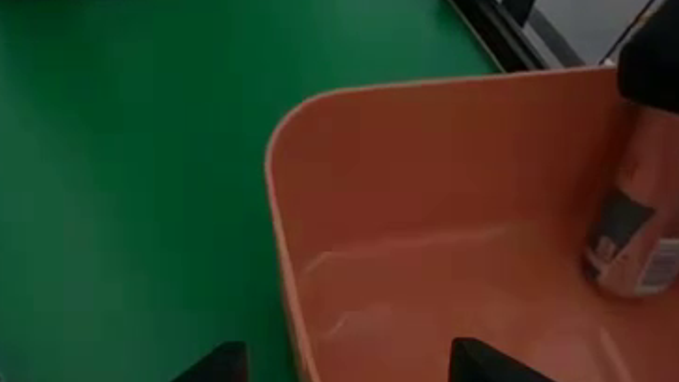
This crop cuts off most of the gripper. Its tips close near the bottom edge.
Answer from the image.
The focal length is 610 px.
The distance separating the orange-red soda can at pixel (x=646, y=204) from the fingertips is 28.1 cm.
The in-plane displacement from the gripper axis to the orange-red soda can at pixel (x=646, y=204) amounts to 18.3 cm right and 2.7 cm down.
